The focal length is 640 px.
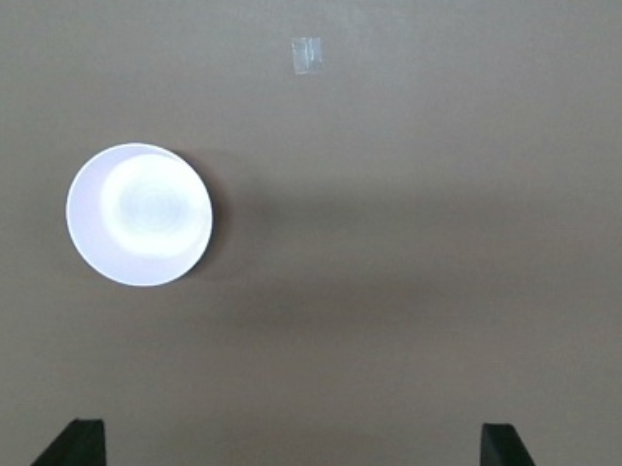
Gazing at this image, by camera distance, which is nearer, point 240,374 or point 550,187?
point 550,187

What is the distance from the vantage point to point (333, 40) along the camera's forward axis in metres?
0.537

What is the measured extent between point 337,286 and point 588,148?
0.841 ft

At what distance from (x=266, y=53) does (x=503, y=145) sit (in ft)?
0.728

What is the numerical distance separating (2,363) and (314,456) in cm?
30.9

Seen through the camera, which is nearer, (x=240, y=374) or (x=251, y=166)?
(x=251, y=166)

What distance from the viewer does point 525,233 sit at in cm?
56.9

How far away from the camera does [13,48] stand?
1.803ft

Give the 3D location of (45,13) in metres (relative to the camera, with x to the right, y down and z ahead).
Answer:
(-0.228, -0.188, 0.541)

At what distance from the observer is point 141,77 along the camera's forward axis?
551 millimetres

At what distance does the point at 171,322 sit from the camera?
60.3 centimetres

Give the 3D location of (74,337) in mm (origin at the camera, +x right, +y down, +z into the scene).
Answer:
(-220, 97, 609)

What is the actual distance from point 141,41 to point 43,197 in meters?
0.167

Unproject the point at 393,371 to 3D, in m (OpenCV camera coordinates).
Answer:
(0.078, 0.130, 0.604)

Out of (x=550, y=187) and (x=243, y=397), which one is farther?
(x=243, y=397)

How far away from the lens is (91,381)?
61.8cm

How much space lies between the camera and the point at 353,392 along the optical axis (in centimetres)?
61.1

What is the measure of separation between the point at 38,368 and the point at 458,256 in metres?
0.407

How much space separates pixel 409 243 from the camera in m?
0.576

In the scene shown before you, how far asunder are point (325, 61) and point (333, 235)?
154 millimetres

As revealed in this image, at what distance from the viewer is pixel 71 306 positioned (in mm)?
602
